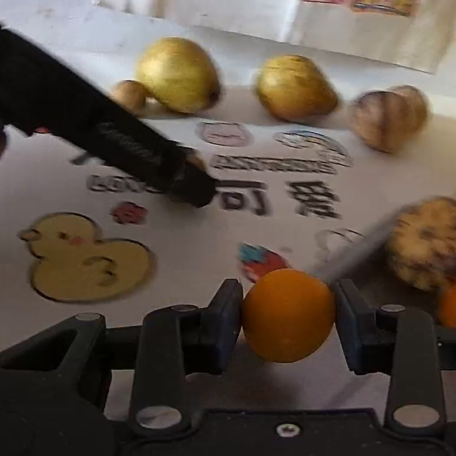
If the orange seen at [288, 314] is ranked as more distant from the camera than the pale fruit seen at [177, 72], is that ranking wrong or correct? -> Wrong.
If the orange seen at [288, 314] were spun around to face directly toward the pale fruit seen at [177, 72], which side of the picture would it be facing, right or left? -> Left.
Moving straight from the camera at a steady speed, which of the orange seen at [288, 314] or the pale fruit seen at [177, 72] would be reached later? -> The pale fruit.
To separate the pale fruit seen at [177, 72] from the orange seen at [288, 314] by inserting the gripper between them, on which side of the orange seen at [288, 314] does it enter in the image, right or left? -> Left.
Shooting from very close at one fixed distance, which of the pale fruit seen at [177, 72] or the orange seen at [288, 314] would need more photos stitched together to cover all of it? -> The pale fruit.
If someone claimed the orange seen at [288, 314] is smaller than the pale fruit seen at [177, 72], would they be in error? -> No.
